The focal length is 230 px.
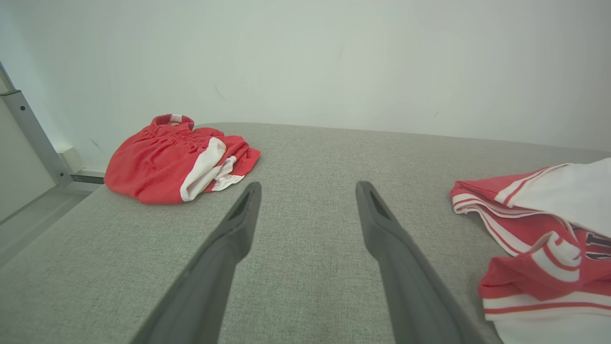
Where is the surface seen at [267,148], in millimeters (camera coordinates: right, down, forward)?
(-66, -55, 375)

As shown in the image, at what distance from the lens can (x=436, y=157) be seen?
1.196 ft

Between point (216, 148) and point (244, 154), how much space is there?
0.05m

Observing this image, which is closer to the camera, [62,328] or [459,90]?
[62,328]

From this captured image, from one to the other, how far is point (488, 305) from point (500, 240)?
85 mm

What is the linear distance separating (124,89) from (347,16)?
64.5 centimetres

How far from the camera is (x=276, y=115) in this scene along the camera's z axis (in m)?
0.65

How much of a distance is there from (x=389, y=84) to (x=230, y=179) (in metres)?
0.49

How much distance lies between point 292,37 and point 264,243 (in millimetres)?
524

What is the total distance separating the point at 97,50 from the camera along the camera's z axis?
592mm

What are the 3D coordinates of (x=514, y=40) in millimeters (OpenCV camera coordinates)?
(482, -331, 508)

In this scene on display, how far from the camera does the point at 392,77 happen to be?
1.893 feet

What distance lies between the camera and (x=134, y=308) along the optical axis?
17.4 cm

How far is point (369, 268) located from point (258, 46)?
578 millimetres

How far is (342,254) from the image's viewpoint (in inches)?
8.50

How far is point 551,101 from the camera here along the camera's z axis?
1.848 feet

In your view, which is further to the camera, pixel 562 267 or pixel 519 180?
pixel 519 180

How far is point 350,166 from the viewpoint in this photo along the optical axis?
1.095 ft

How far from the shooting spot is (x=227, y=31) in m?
0.55

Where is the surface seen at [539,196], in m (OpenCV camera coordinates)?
(0.248, 0.014, 0.237)

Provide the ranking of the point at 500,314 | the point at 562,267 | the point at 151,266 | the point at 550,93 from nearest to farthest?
1. the point at 562,267
2. the point at 500,314
3. the point at 151,266
4. the point at 550,93

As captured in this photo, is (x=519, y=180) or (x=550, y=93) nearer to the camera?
(x=519, y=180)

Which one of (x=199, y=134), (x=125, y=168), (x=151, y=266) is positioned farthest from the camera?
(x=199, y=134)
